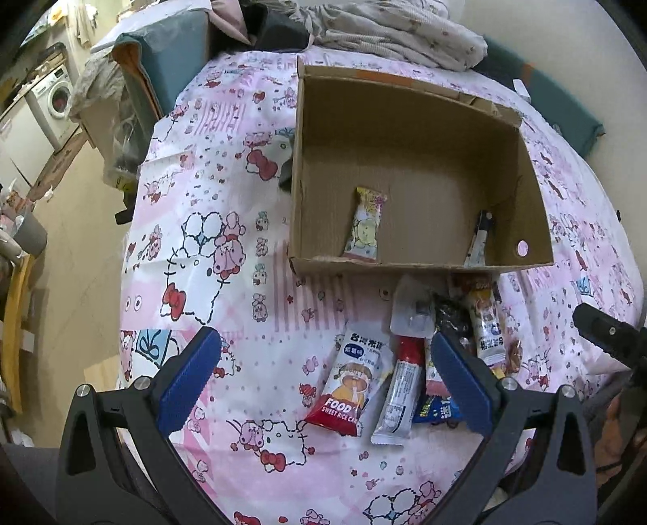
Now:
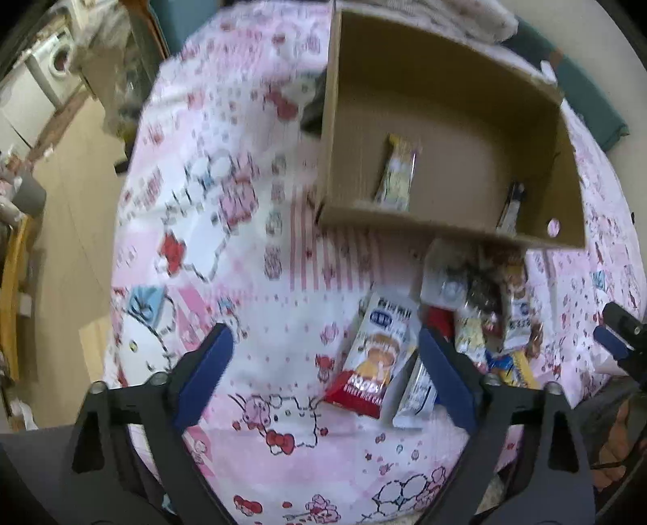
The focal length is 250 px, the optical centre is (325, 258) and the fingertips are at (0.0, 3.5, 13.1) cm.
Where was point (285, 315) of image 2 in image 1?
[272, 351]
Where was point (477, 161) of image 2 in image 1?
[443, 198]
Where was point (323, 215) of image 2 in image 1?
[298, 268]
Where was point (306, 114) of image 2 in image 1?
[283, 173]
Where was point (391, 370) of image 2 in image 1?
[365, 394]
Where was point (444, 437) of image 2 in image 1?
[427, 453]
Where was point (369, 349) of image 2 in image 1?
[343, 376]
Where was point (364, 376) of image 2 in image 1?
[339, 399]
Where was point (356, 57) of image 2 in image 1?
[322, 118]
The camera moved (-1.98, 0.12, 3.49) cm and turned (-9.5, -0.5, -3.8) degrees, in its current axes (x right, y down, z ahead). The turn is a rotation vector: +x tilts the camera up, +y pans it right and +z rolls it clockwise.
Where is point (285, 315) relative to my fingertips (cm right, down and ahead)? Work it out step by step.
Same point in image 1: (272, 351)
Lens distortion: too large to triangulate
Depth by eye ≈ 19.0 cm
Right of the camera = (x − centre x) × depth / focal length = (285 − 325) × 19.0 / 250 = -3.0 cm
Down from the camera = (y − centre y) × depth / focal length = (315 − 258) × 19.0 / 250 = 4.3 cm
Offset = (right, down, depth) − fingertips = (-3.0, 4.3, 19.0) − (0.0, 3.5, 13.1) = (-3.0, 0.8, 5.9) cm
Between the fingers? no
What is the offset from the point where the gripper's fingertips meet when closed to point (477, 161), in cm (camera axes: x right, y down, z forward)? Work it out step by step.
Same point in image 1: (443, 198)
Lens distortion: too large to triangulate
Depth by eye ≈ 24.1 cm
Right of the camera ≈ 18.3 cm
Down from the camera ≈ -11.6 cm
Offset = (right, down, depth) − fingertips = (18.3, -11.6, 24.1) − (0.0, 3.5, 13.1) = (18.3, -15.1, 11.0) cm
Between the fingers? no
